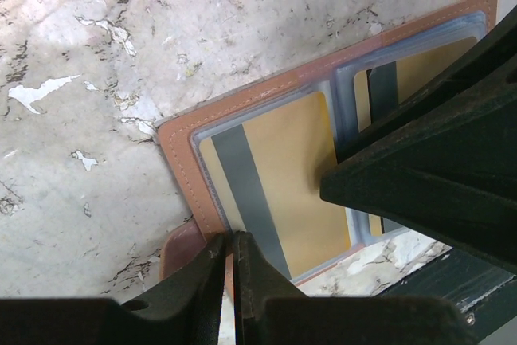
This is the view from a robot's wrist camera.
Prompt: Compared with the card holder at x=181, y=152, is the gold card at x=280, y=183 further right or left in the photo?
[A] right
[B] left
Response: [A]

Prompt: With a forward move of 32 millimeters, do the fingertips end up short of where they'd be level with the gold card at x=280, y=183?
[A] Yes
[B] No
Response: [B]

